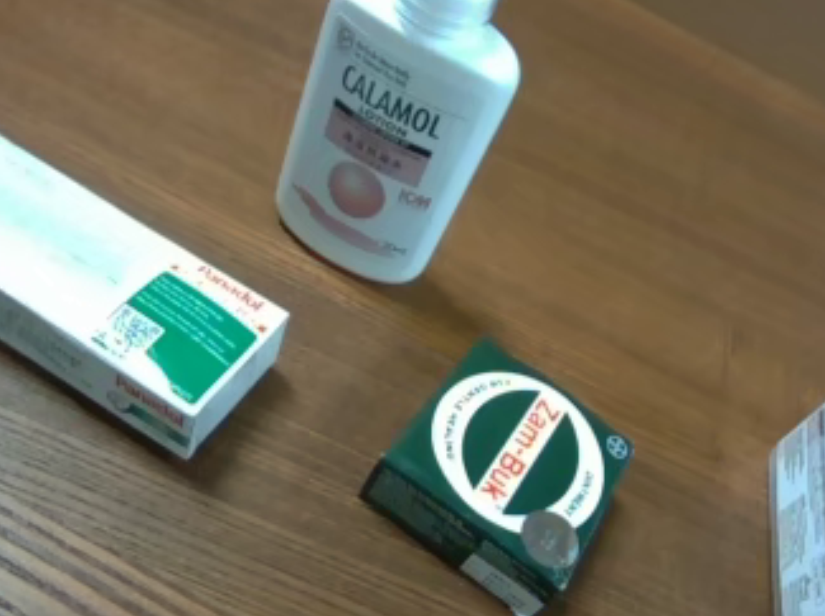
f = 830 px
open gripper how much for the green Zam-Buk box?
6.1 centimeters
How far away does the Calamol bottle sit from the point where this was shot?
23.9 centimeters
